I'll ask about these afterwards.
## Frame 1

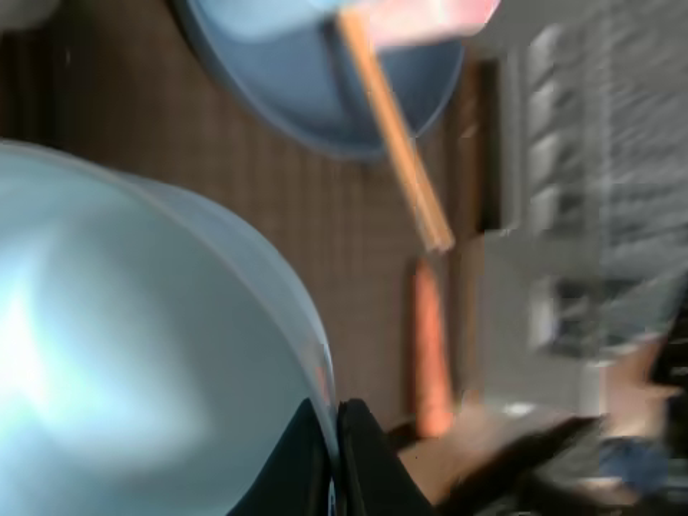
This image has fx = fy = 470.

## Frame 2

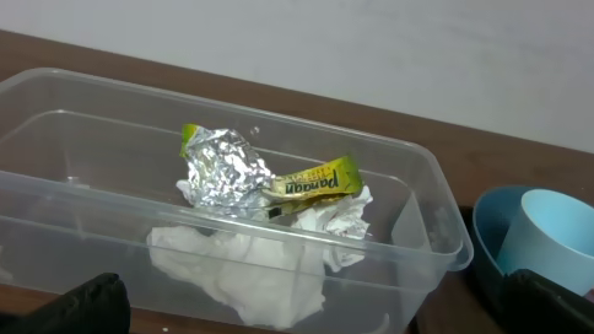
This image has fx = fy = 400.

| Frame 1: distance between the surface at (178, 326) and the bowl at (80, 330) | 2.8 centimeters |
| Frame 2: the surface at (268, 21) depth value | 54.7 centimeters |
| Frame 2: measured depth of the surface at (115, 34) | 56.8 centimeters |
